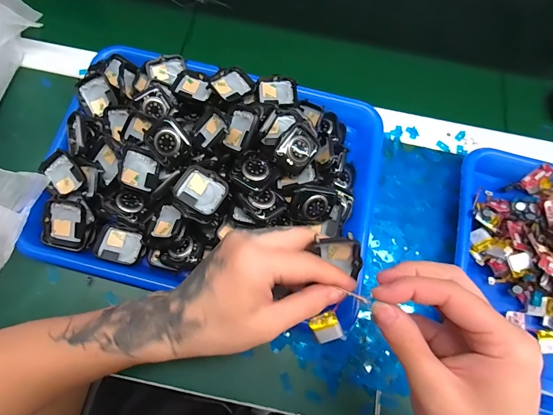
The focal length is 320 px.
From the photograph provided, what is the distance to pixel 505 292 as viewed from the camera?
13.83 inches

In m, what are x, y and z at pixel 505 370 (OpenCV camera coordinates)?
(0.119, 0.086, 0.186)

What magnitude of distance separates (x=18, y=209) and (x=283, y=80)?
0.981 ft

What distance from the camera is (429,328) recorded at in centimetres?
25.3

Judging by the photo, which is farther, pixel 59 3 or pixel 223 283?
pixel 59 3

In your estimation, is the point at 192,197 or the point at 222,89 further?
the point at 222,89

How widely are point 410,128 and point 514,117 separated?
0.138 m

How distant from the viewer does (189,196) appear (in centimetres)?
28.2

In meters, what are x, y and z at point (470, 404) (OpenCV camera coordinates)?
(0.104, 0.106, 0.189)

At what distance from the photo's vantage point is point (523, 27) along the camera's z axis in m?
0.959

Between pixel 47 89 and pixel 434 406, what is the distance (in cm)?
46.1

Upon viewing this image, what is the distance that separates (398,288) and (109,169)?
0.907 ft

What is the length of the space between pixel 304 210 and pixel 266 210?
0.036 m

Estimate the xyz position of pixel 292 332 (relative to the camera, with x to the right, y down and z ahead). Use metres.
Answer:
(0.014, 0.122, 0.320)

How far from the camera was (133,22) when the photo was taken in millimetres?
533

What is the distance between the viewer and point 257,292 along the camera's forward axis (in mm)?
198

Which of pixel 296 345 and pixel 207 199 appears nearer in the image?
pixel 207 199

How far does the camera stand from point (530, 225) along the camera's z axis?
35.8 centimetres

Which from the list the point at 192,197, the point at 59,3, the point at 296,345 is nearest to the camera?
the point at 192,197

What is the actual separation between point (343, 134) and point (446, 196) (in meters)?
0.136

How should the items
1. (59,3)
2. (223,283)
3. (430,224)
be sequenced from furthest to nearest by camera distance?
(59,3)
(430,224)
(223,283)

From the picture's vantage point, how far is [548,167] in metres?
0.374

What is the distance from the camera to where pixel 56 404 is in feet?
2.347
